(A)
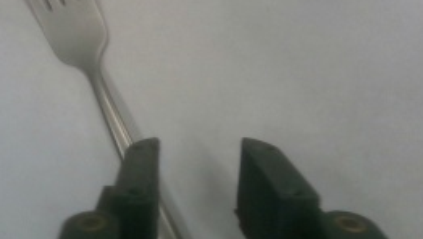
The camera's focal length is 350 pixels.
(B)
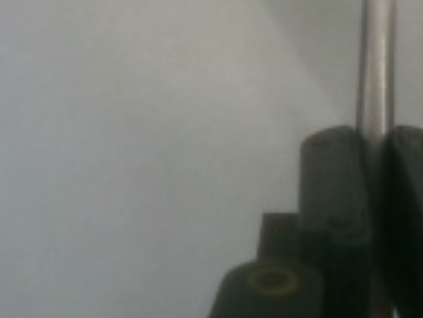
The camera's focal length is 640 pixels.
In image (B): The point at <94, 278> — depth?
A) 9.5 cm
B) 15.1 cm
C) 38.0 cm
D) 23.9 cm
B
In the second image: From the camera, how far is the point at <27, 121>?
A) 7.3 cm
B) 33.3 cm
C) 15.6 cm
C
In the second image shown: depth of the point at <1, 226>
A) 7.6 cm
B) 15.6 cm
B
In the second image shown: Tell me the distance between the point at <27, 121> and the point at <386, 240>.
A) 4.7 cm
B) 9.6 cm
B
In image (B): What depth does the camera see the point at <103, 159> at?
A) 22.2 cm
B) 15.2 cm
B
